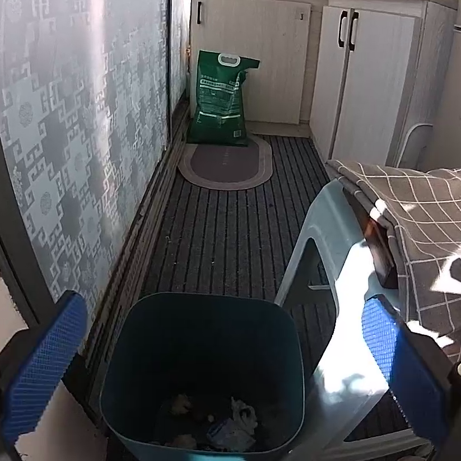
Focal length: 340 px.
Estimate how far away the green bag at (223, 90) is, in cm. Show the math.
Actual size ≈ 41.1 cm
Opposite edges: (215, 144), (229, 54)
Apparent size = √((229 − 215)² + (144 − 54)²) = 91 px
Depth = focal length × actual size ÷ apparent size = 340 × 41.1 ÷ 91 = 153.6 cm
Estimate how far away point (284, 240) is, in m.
1.00
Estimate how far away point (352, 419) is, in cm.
31.9
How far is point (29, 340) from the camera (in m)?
0.08
